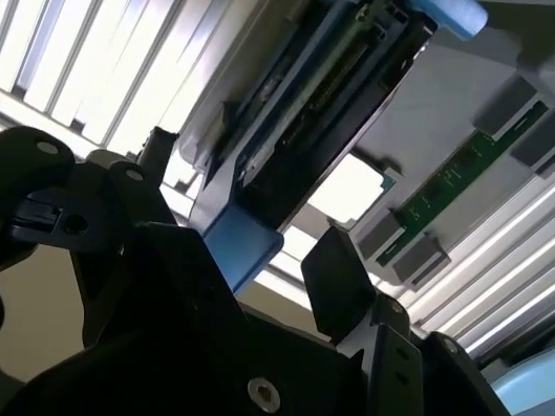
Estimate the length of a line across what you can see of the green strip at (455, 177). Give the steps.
Real span ≈ 2.1 cm
Endpoints: (443, 165), (465, 187)
Apparent span = √((465 − 443)² + (187 − 165)²) = 31 px
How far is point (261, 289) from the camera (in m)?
0.348
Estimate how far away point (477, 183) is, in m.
0.280
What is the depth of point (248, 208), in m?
0.124
